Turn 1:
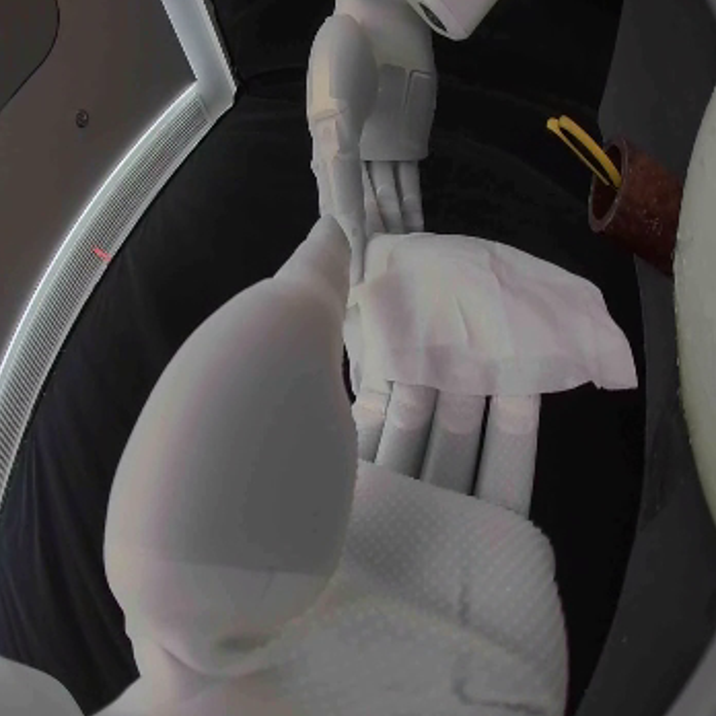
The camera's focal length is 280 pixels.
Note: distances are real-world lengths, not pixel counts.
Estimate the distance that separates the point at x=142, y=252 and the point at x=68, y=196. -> about 0.401 meters
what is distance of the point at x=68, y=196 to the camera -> about 0.637 meters
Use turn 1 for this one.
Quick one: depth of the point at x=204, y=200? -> about 0.887 meters
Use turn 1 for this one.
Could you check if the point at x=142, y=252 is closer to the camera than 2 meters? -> yes
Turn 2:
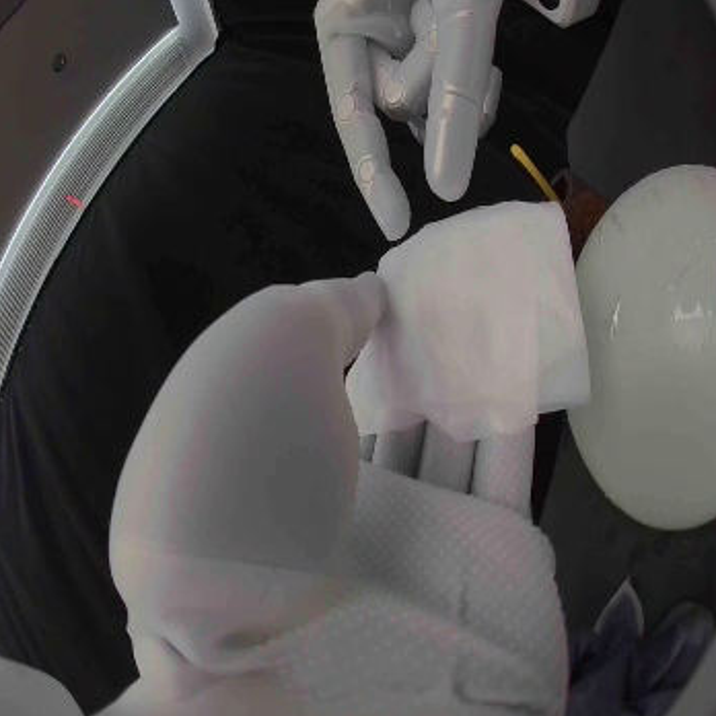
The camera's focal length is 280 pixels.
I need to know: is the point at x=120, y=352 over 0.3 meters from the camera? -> yes
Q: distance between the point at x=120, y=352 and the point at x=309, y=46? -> about 1.240 meters
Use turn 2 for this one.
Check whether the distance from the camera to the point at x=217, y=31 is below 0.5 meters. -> no
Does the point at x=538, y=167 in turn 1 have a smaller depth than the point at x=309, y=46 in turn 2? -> yes
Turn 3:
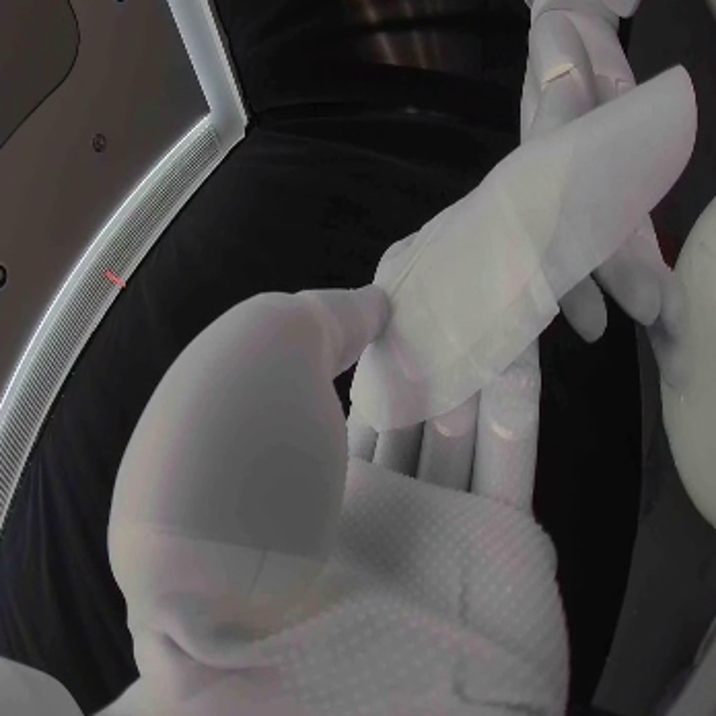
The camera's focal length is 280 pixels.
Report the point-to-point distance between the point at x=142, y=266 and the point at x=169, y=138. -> about 0.504 meters
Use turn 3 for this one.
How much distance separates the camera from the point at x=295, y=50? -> about 0.935 meters
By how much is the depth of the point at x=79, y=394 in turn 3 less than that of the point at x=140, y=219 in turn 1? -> 0.193 meters
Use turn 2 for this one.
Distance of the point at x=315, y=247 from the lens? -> about 0.708 meters
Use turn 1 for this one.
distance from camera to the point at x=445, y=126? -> about 0.785 meters
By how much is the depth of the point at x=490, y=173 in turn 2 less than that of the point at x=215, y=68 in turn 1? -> 0.249 meters
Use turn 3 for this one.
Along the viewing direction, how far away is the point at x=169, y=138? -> about 0.924 meters
